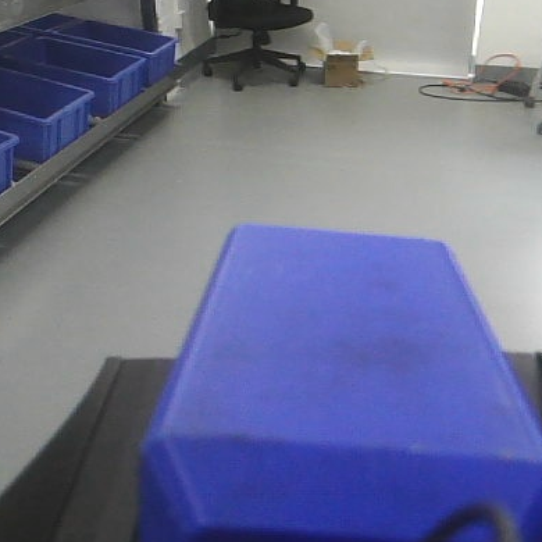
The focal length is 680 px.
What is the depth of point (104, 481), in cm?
8.0
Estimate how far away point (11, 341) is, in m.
1.739
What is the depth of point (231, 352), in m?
0.087
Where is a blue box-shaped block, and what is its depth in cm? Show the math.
Position in the image: (343, 403)
Endpoints: (161, 398), (526, 398)
Size in the image = 526 - 161 = 365 px
Actual size ≈ 4.2 cm
Distance from the camera = focal length · actual size / size in the image = 680 · 4.2 / 365 = 7.8 cm
